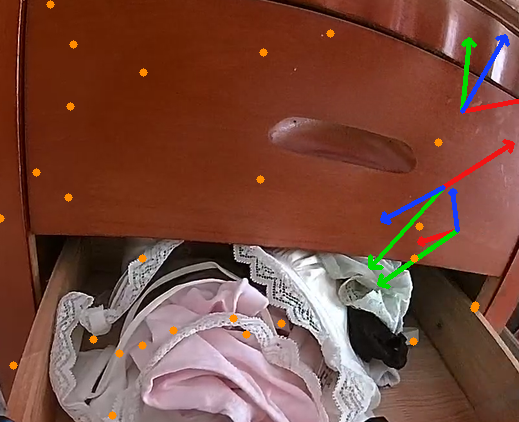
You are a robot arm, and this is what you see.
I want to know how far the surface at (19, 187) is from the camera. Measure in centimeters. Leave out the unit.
19.9

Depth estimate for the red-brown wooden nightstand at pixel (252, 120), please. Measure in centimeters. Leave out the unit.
22.1

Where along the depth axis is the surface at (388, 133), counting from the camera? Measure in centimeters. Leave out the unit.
24.1

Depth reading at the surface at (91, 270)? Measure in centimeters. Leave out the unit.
29.1

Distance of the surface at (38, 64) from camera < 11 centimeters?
No

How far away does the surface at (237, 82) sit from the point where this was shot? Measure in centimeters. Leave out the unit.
21.0

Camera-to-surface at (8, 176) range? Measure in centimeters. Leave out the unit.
19.5

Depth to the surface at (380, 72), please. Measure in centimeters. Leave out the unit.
22.3

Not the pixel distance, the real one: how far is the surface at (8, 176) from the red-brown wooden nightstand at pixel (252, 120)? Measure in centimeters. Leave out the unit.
14.3

